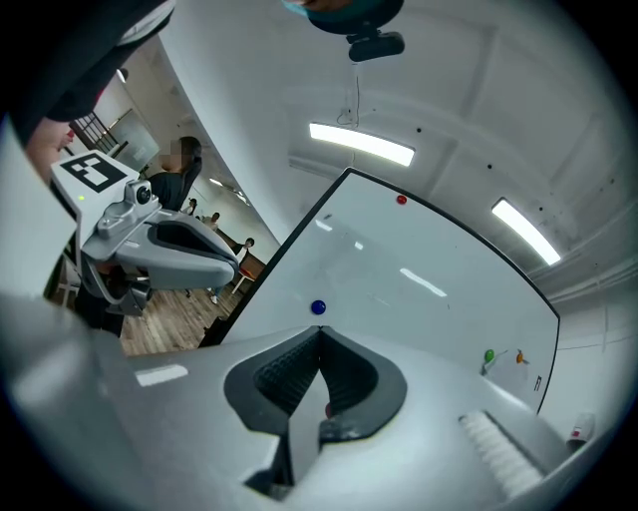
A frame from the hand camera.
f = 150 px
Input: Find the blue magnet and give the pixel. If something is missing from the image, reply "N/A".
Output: (317, 307)
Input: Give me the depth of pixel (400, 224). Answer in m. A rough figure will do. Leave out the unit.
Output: 0.4
